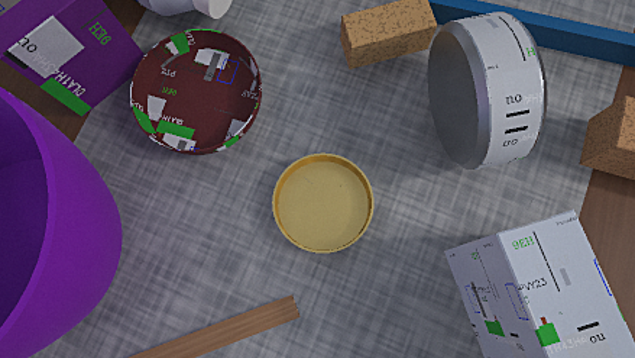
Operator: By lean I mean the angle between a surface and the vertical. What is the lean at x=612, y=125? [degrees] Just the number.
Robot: 1
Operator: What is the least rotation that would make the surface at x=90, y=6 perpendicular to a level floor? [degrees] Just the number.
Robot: 0
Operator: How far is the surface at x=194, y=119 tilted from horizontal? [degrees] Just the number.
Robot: 0
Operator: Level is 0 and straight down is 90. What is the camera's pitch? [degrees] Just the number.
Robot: 76
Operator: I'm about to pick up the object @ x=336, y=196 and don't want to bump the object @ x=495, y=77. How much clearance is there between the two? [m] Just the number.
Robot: 0.052
